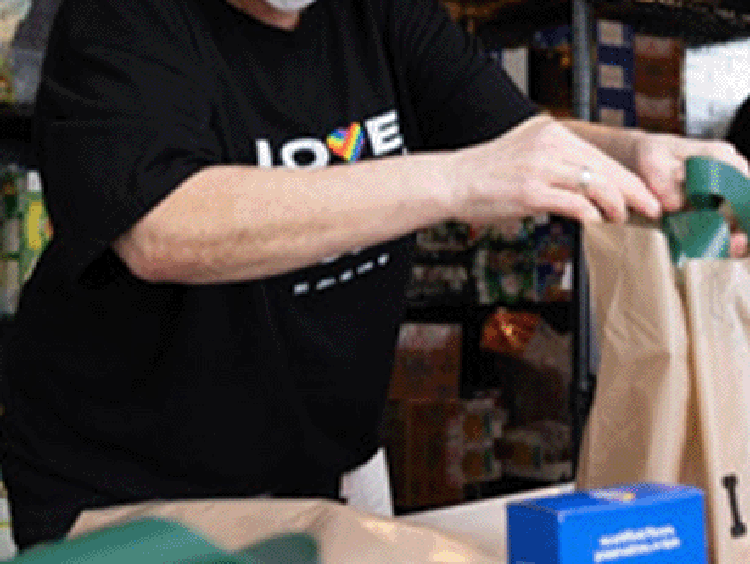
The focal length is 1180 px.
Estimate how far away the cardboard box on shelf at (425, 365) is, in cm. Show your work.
Opposite edges: (422, 322), (422, 399)
Actual size ≈ 23.2 cm
Apparent size = 399 - 322 = 77 px
Depth = focal length · actual size / apparent size = 1180 · 23.2 / 77 = 355.5 cm
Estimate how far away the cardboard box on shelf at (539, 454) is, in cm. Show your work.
Opposite edges: (498, 451), (570, 451)
Actual size ≈ 22.5 cm
Apparent size = 570 - 498 = 72 px
Depth = focal length · actual size / apparent size = 1180 · 22.5 / 72 = 368.8 cm
